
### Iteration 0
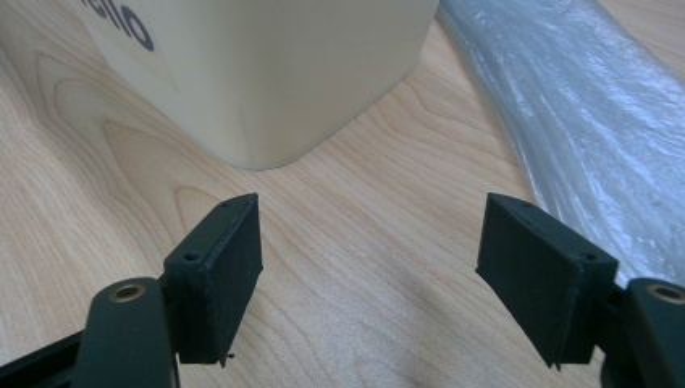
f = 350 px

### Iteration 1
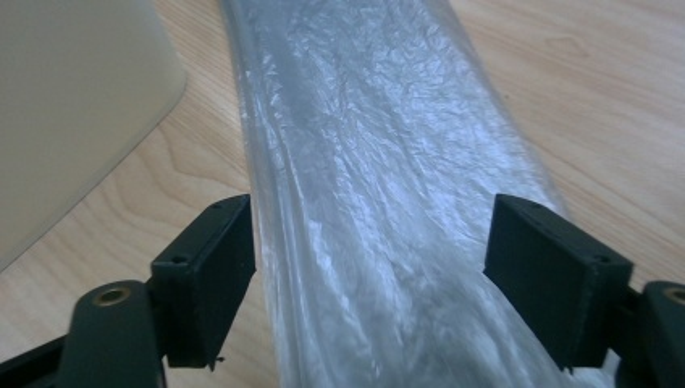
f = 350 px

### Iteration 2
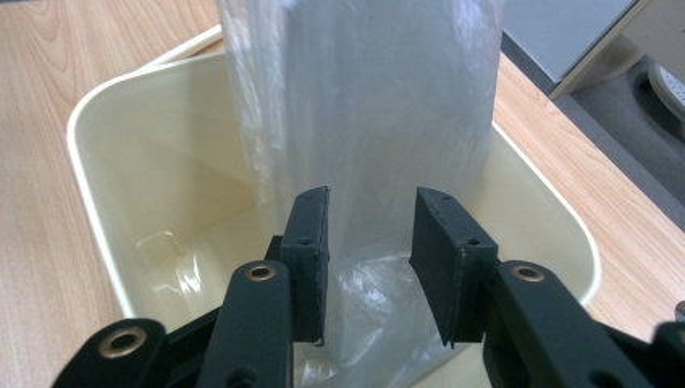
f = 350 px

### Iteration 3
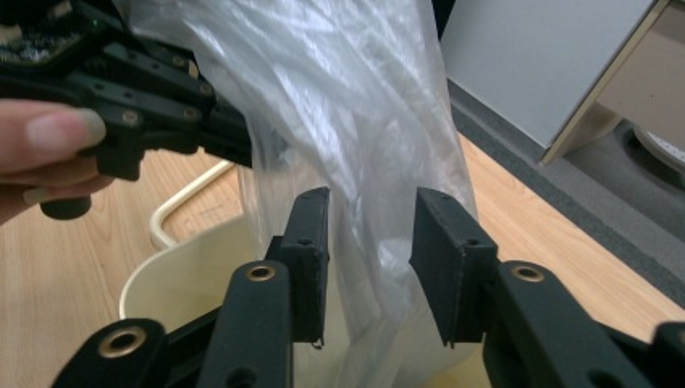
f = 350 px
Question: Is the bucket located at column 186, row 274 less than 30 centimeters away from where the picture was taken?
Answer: yep

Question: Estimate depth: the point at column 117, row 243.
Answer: Roughly 33.3 centimeters.

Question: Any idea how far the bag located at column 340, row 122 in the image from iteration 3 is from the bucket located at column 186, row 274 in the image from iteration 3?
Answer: Estimated: 13.1 centimeters.

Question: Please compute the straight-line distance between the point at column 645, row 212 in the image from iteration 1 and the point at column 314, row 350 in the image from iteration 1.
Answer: They're about 13.8 centimeters apart.

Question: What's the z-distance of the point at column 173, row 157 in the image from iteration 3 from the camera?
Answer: 41.8 centimeters.

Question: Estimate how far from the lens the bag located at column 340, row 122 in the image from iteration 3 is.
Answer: Around 12.7 centimeters.

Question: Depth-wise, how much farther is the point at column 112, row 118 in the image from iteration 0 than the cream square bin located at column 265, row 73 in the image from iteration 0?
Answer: by 5.0 centimeters

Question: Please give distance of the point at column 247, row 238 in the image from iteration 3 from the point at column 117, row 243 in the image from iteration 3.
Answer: About 19.9 centimeters, straight-line.

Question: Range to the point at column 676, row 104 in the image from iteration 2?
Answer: I'd say 143.7 centimeters.

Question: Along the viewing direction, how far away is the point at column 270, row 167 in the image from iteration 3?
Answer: Roughly 15.3 centimeters.

